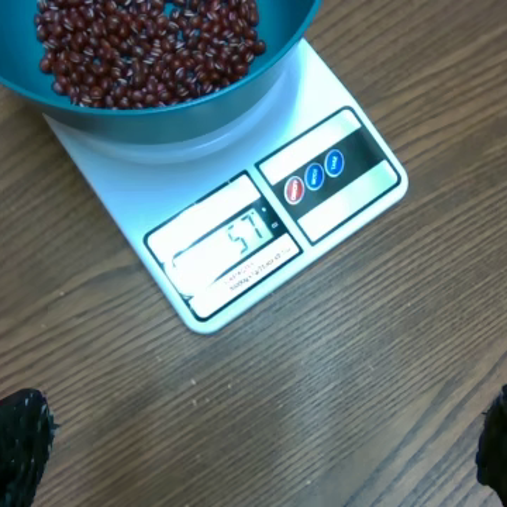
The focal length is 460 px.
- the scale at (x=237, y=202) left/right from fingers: left: 2.1 cm
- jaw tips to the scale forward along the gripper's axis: 16.7 cm
